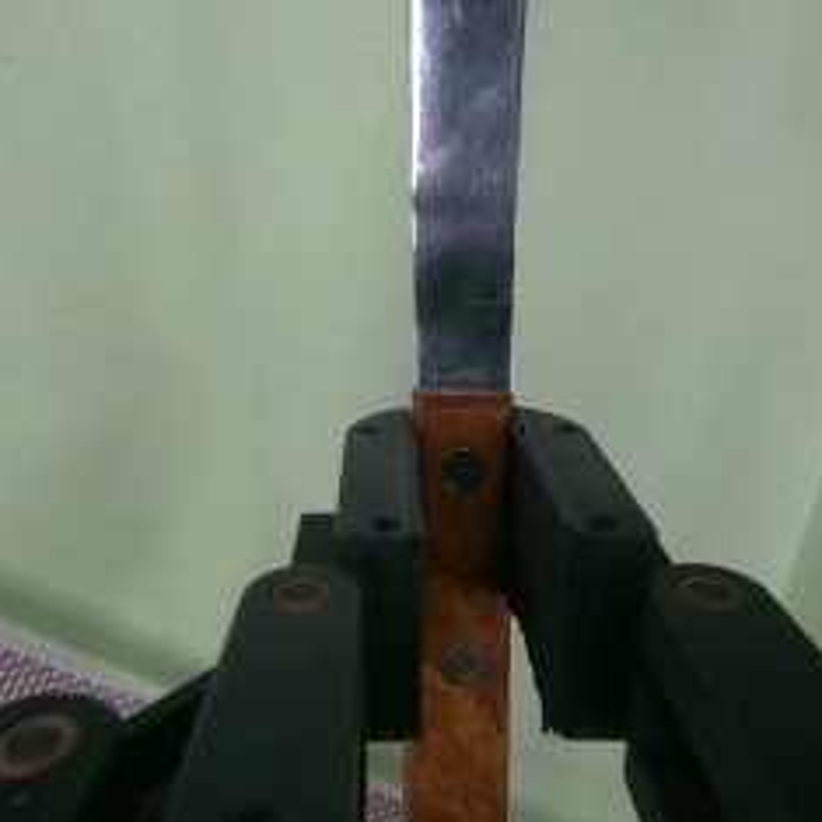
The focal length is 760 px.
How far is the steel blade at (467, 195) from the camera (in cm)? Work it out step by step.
Actual size ≈ 1.2 cm
Opposite edges: (414, 195), (515, 195)
Apparent size = 515 − 414 = 101 px
Distance from the camera = focal length × actual size ÷ apparent size = 760 × 1.2 ÷ 101 = 9.0 cm
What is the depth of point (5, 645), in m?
0.149
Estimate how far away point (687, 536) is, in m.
0.196
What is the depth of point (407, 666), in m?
0.075
